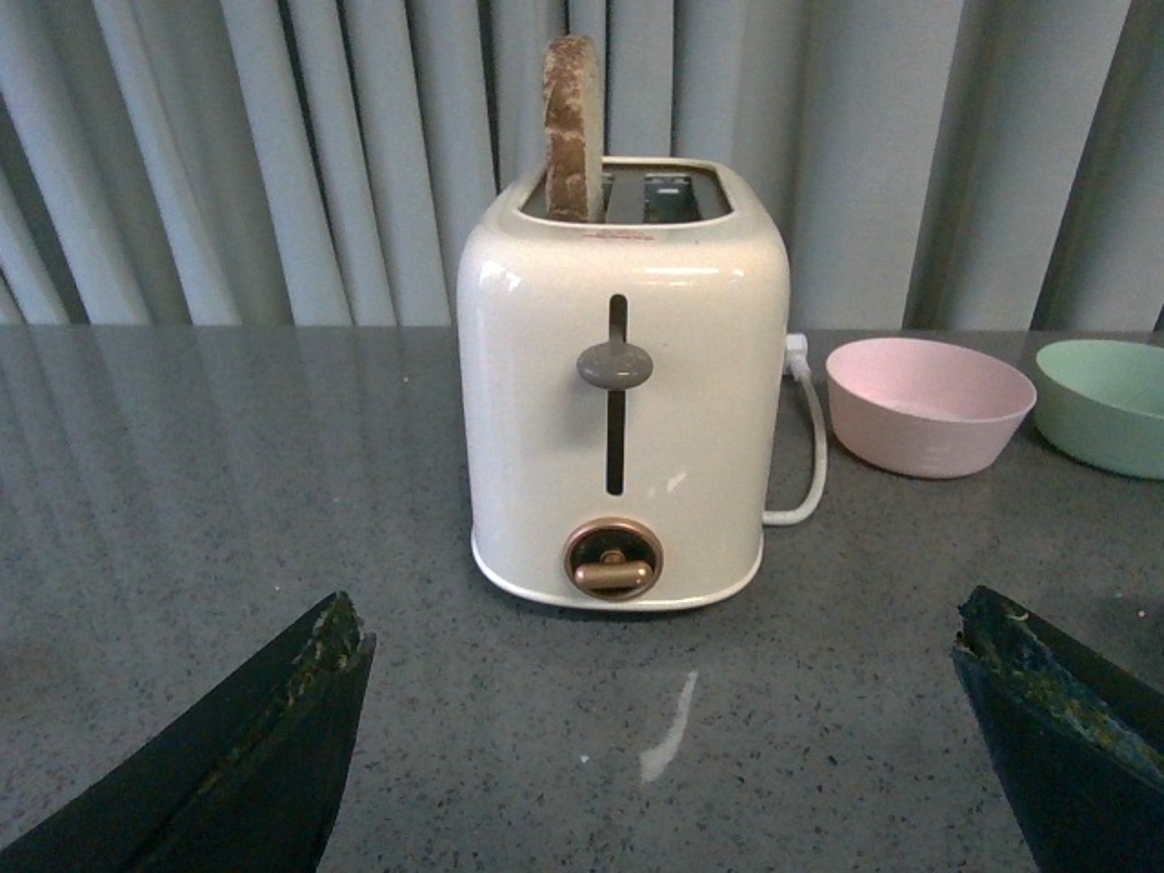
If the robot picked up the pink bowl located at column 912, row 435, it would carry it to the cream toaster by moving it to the left in the frame.
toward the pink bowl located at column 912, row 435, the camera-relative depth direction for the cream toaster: farther
